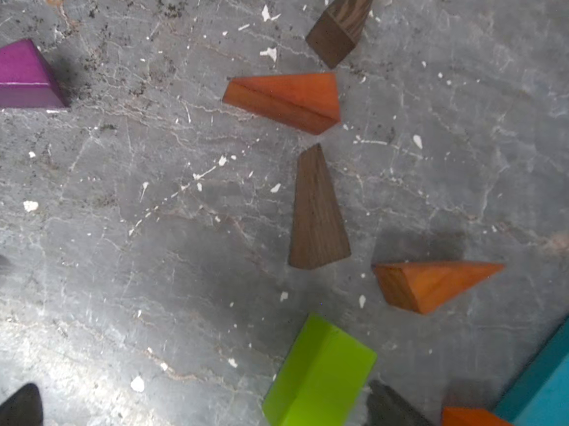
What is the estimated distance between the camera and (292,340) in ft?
0.67

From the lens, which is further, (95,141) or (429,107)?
(429,107)

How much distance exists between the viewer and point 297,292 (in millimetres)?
207

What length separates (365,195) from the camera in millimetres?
226

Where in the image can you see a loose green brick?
[318,386]

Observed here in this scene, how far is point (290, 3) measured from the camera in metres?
0.22

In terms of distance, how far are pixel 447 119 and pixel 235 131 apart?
0.14m

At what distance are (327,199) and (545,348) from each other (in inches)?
7.31

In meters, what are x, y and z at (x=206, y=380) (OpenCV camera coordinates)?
(-0.046, 0.091, 0.186)

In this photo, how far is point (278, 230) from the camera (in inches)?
8.08

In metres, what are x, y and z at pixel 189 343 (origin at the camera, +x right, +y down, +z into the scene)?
(-0.055, 0.070, 0.183)

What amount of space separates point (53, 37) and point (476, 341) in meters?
0.32

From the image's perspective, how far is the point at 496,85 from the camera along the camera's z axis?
265mm

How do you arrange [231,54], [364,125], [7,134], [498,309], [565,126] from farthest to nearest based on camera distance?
[565,126] → [498,309] → [364,125] → [231,54] → [7,134]

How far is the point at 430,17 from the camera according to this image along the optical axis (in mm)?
251

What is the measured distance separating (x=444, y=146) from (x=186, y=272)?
187mm

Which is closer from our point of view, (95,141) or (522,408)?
(95,141)

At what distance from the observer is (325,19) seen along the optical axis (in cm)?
19.6
